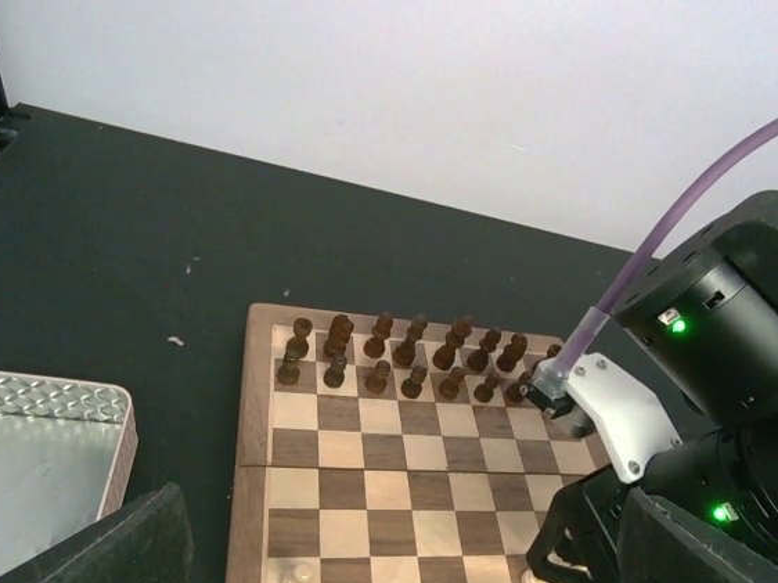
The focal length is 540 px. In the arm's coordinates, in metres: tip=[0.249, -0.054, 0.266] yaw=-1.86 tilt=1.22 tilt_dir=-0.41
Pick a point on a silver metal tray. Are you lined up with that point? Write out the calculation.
Silver metal tray: pixel (46, 443)
Going straight down, the gripper lands: below the picture
Error right in the picture ≈ -0.156 m
Error up in the picture ≈ 0.138 m
Picture right, in the arm's axes = (cos(yaw), sin(yaw)) = (cos(-1.86), sin(-1.86)) = (-0.285, -0.958)
Picture up, in the arm's axes = (-sin(yaw), cos(yaw)) = (0.958, -0.285)
Move = error right × picture right + error up × picture up = -0.156 × (-0.285, -0.958) + 0.138 × (0.958, -0.285) = (0.177, 0.110) m
Goal = tip + move = (0.249, -0.054) + (0.177, 0.110) = (0.426, 0.056) m
Distance to move = √(0.177² + 0.110²) = 0.208 m
Lined up (within 0.02 m)? 0.208 ≥ 0.02, so no
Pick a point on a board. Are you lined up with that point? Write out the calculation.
Board: pixel (411, 501)
Going straight down, the gripper lands: below the picture
Error right in the picture ≈ 0.077 m
Error up in the picture ≈ 0.125 m
Picture right, in the arm's axes = (cos(yaw), sin(yaw)) = (cos(-1.86), sin(-1.86)) = (-0.285, -0.958)
Picture up, in the arm's axes = (-sin(yaw), cos(yaw)) = (0.958, -0.285)
Move = error right × picture right + error up × picture up = 0.077 × (-0.285, -0.958) + 0.125 × (0.958, -0.285) = (0.098, -0.109) m
Goal = tip + move = (0.249, -0.054) + (0.098, -0.109) = (0.347, -0.163) m
Distance to move = √(0.098² + (-0.109)²) = 0.147 m
Lined up (within 0.02 m)? 0.147 ≥ 0.02, so no
